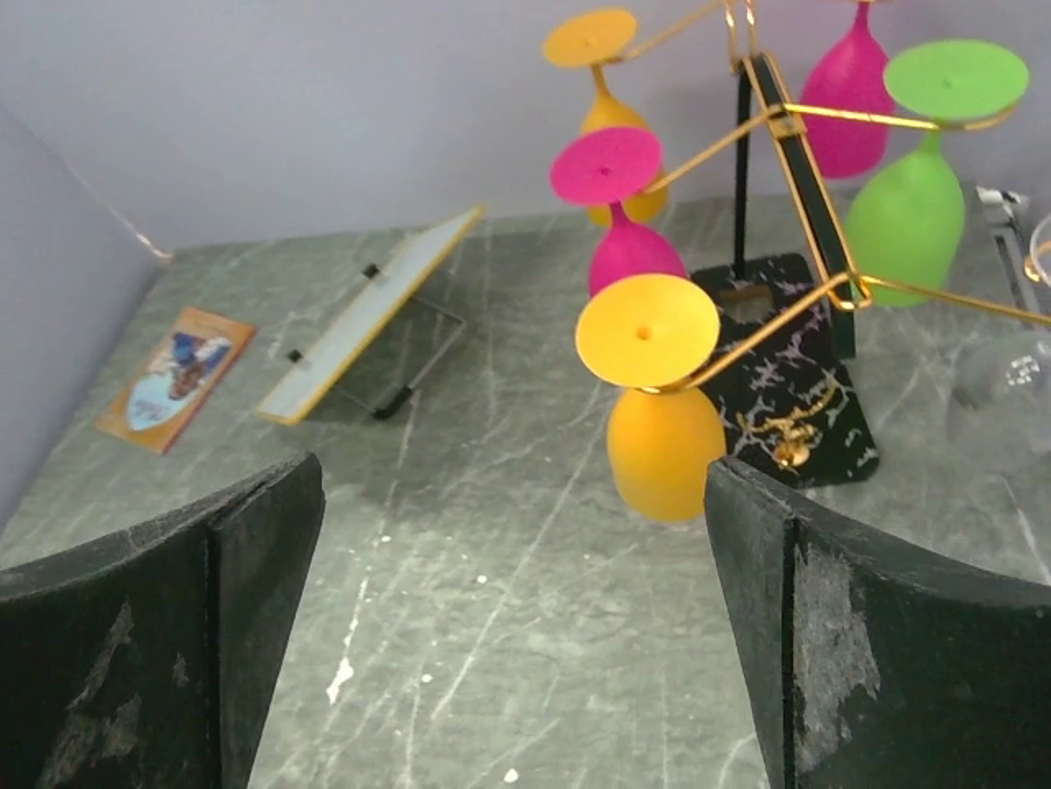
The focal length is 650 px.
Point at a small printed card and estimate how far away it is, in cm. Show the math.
Position in the image: (184, 369)
Edge pixels: (129, 439), (221, 317)
Size in pixels = √((221 − 129)² + (439 − 317)²) = 153 px
Actual size ≈ 19.3 cm
Depth = focal length × actual size ÷ size in pixels = 650 × 19.3 ÷ 153 = 82.0 cm
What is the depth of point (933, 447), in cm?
55.2
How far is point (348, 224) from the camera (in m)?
0.92
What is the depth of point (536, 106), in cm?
71.2
